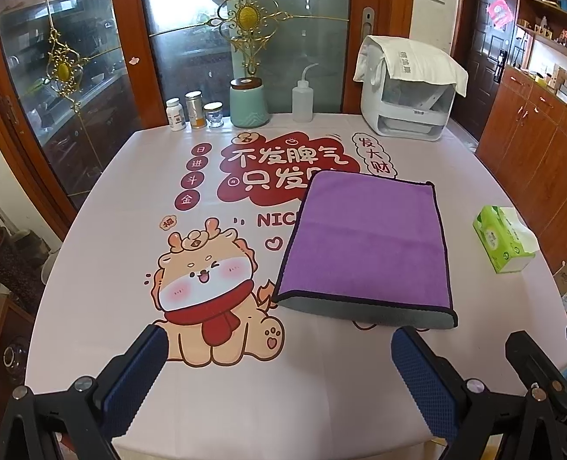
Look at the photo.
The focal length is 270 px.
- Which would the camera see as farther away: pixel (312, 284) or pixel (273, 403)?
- Pixel (312, 284)
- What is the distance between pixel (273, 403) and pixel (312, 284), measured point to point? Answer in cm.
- 18.5 cm
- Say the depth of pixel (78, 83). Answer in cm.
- 64.3 cm
